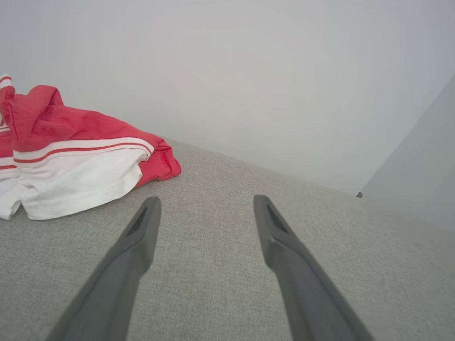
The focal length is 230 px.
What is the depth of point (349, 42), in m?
0.52
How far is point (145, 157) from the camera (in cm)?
29.6
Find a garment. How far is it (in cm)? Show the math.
Position in the image: (65, 161)
Edges: (36, 220), (88, 111)
Size in pixels = √((88 − 36)² + (220 − 111)²) = 121 px
Real size ≈ 13.4 cm
Distance = focal length × real size / size in pixels = 230 × 13.4 / 121 = 25.5 cm
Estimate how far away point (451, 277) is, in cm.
31.5
